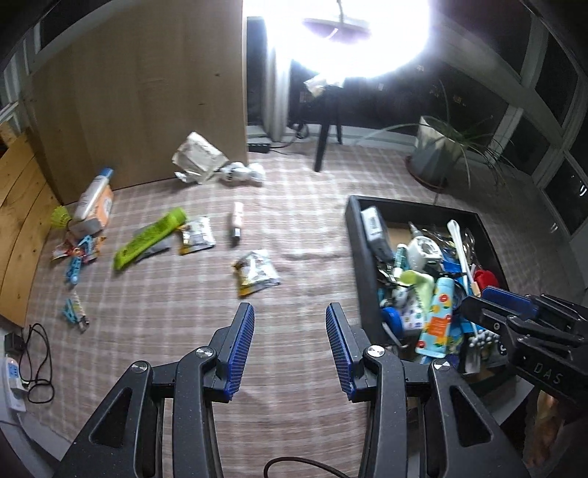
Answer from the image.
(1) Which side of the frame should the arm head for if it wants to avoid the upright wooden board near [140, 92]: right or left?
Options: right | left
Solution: right
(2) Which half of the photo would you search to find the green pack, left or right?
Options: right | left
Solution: left
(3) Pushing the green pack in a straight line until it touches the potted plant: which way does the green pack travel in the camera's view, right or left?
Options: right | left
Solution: right
